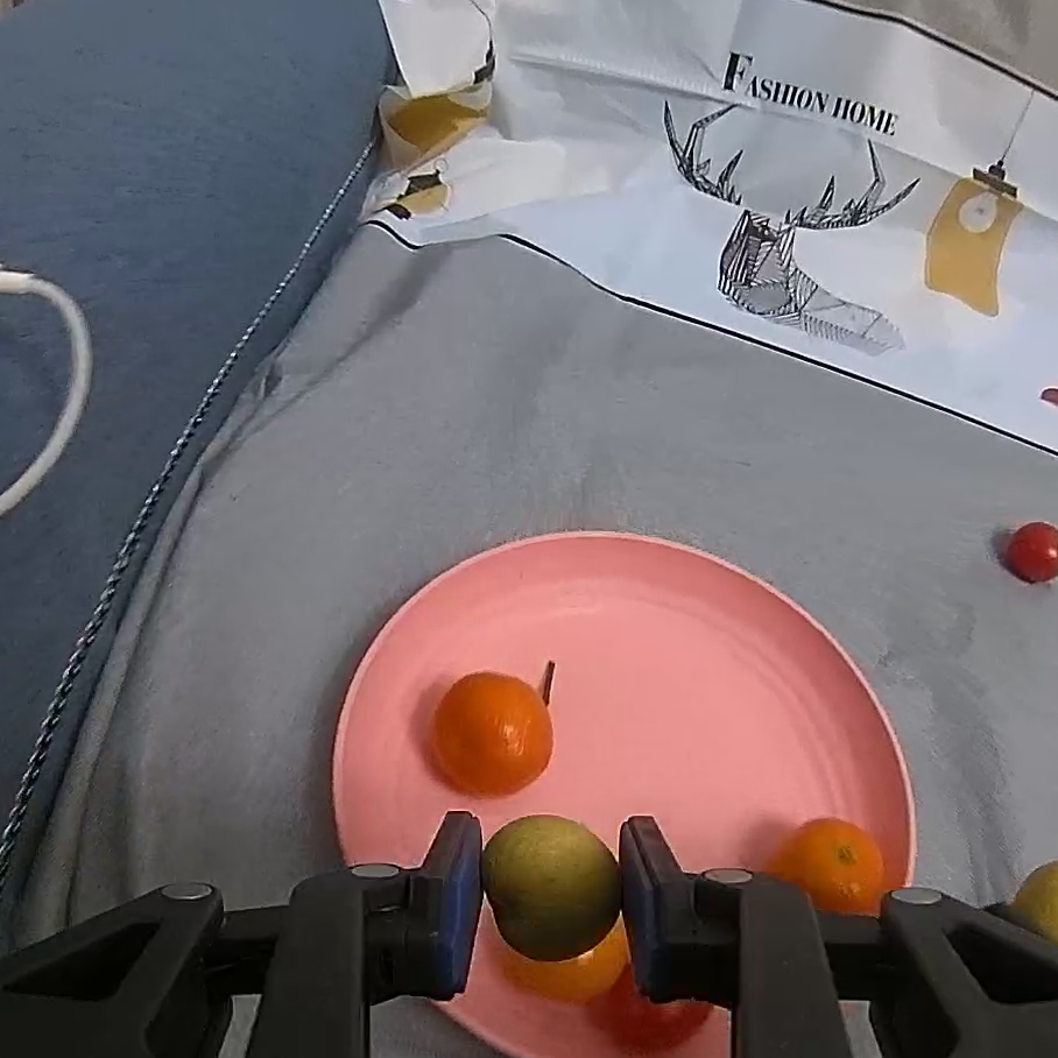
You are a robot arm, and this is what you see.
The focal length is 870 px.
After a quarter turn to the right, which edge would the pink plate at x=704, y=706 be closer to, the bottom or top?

bottom

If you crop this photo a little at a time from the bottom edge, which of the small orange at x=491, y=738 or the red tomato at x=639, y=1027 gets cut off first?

the red tomato

